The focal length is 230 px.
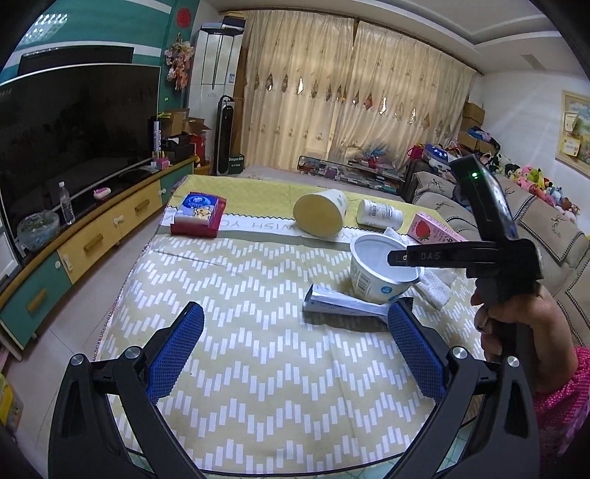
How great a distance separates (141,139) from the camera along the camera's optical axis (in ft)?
4.690

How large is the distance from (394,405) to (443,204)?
6.388ft

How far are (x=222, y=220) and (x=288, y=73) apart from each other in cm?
277.1

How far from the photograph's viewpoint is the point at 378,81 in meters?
2.130

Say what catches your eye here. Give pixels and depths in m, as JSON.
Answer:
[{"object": "flat wrapper", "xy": [342, 305], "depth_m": 0.203}]

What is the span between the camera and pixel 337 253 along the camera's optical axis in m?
0.324

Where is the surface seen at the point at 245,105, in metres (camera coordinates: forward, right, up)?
(2.454, -0.617, 1.762)

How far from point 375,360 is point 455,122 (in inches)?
130.96

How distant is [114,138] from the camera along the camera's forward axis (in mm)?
1137

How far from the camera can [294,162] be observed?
2783mm

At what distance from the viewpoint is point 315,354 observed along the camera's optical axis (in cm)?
18.8

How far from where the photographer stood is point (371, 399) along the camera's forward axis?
0.152 metres

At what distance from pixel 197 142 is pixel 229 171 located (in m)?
0.616

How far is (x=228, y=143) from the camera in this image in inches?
87.71

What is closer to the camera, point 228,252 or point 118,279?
point 228,252

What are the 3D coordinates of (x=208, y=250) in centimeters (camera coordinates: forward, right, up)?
(28.2, -11.1, -0.8)

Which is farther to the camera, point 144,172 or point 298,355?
point 144,172

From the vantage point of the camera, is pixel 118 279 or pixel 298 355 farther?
pixel 118 279
